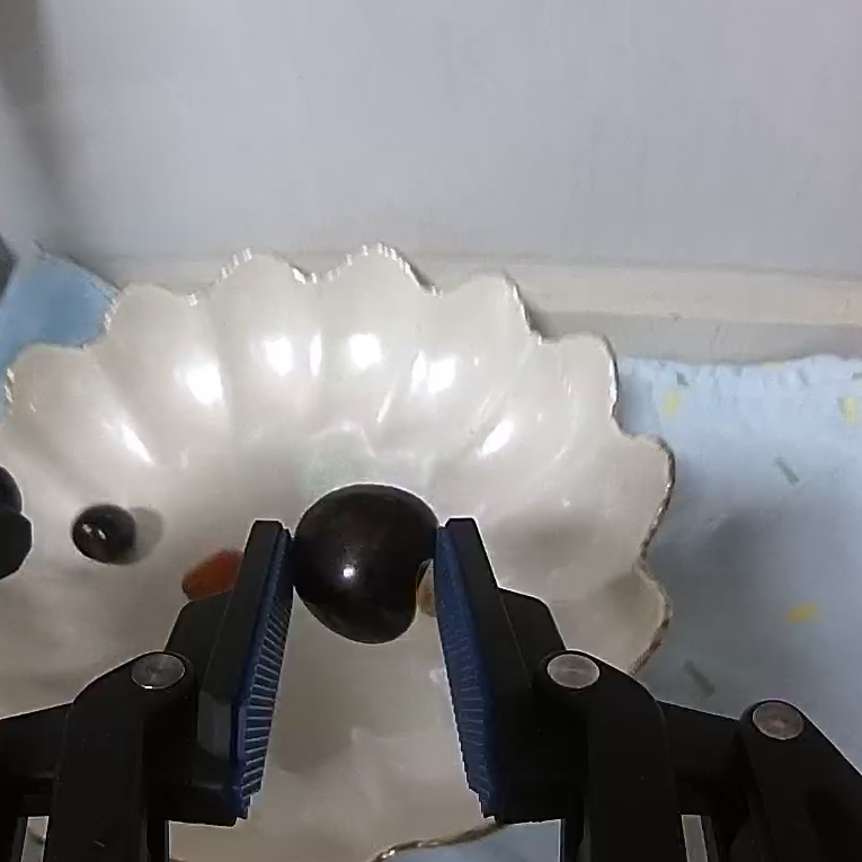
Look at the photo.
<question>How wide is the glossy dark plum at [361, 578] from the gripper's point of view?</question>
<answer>The glossy dark plum at [361, 578] is approximately 1.0 in in width.</answer>
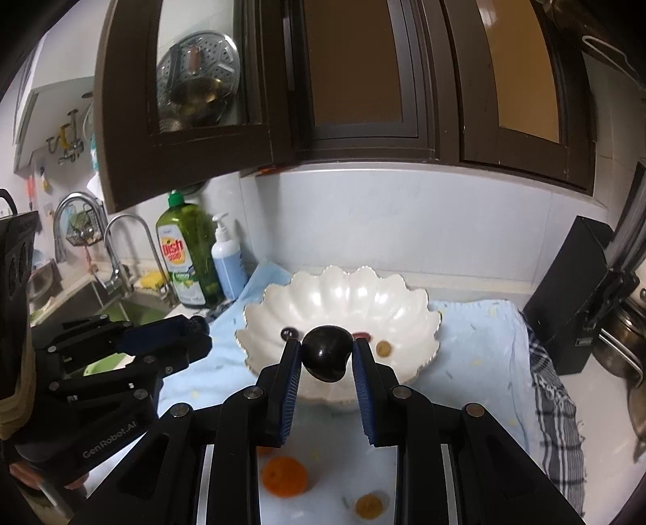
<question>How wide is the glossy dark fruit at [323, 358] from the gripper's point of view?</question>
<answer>The glossy dark fruit at [323, 358] is approximately 1.0 in in width.</answer>
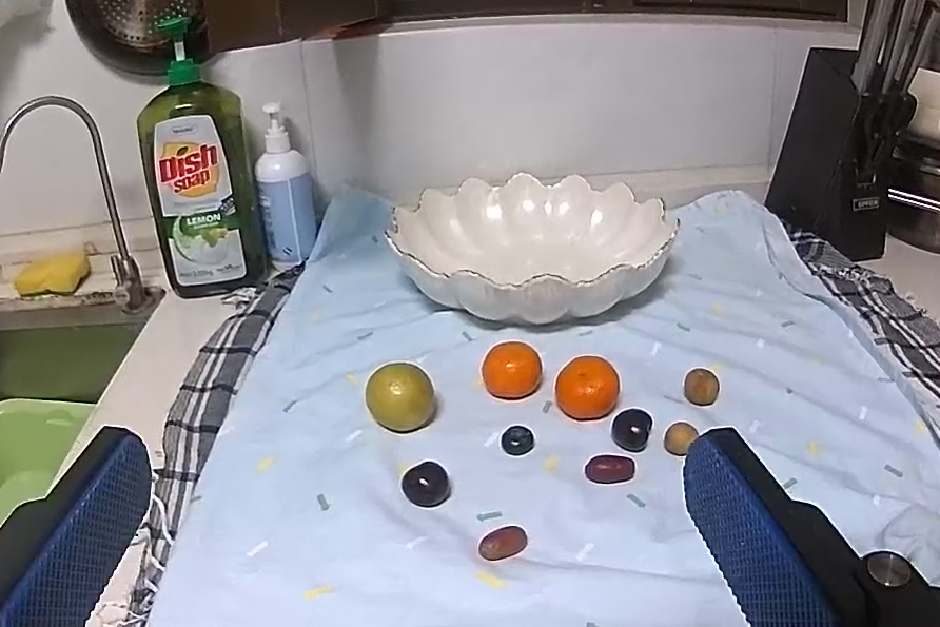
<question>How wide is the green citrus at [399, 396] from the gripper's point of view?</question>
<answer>The green citrus at [399, 396] is approximately 1.9 in in width.</answer>
